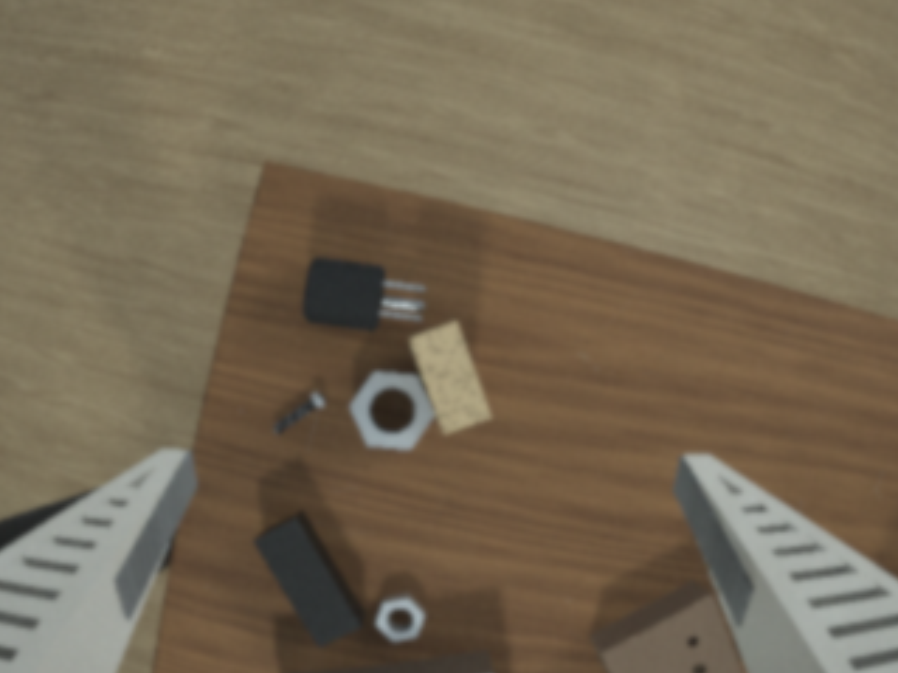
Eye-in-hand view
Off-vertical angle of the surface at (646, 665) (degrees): 90
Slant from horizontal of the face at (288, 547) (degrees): 1
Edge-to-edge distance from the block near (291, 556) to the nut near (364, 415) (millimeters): 44
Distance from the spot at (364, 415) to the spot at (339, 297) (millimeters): 52
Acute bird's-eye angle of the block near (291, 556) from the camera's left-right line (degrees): 60
